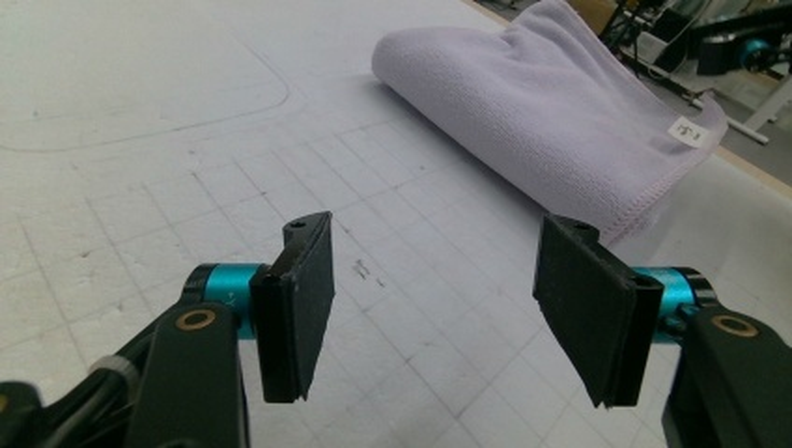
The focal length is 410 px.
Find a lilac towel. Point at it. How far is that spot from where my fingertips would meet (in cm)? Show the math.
Where the fingertips would meet: pixel (433, 246), depth ≈ 11.2 cm
Lilac towel: pixel (525, 90), depth ≈ 24.7 cm
Ahead = object depth - fingertip depth = 24.7 - 11.2 = 13.5 cm
Right of the fingertips ≈ 7.0 cm
Down from the fingertips ≈ -8.8 cm
Total distance = √(ahead² + right² + down²) = √(13.5² + 7.0² + (-8.8)²) = 17.6 cm
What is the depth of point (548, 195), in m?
0.207
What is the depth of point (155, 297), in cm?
13.2
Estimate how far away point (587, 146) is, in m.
0.210
